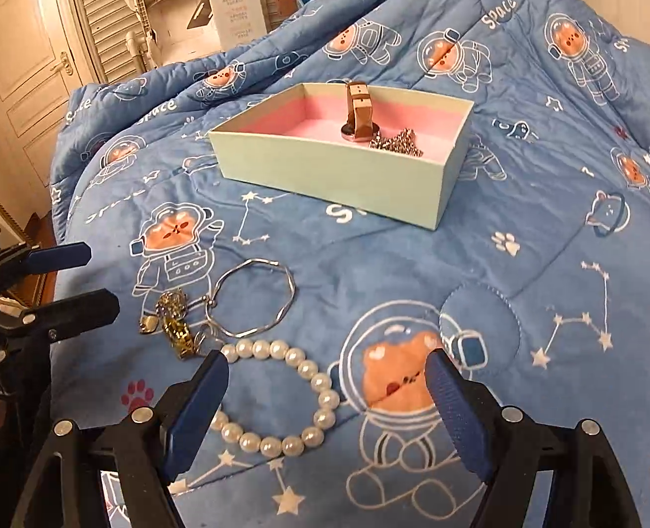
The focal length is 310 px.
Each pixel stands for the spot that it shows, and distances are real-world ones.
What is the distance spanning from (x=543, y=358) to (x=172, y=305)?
21.7cm

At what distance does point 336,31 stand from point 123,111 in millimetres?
362

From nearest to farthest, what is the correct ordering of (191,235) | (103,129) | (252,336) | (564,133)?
1. (252,336)
2. (191,235)
3. (564,133)
4. (103,129)

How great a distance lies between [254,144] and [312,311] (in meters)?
0.138

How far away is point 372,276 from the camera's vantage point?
0.173 meters

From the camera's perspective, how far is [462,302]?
15.7 centimetres

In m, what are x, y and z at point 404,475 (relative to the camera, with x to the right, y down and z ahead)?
(0.033, 0.088, 0.102)

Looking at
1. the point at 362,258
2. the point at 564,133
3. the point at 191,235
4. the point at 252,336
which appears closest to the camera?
the point at 252,336

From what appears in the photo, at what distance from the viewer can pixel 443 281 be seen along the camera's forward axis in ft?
0.546

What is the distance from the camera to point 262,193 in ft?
0.786

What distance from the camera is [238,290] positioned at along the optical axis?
0.177 meters

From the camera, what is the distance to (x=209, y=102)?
41.3 cm

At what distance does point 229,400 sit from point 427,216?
15.6cm

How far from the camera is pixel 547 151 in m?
0.252

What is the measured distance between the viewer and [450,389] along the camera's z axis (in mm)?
89

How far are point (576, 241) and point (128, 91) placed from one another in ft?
1.907

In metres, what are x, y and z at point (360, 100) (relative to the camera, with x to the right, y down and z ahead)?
(0.033, -0.150, 0.250)

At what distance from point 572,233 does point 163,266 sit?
30.5 cm

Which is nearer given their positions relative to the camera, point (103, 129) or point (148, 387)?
point (148, 387)

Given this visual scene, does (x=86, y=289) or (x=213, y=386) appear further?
(x=86, y=289)

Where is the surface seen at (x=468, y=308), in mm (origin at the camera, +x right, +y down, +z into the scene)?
(79, 24, 155)

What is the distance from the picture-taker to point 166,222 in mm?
229

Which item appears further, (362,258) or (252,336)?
(362,258)
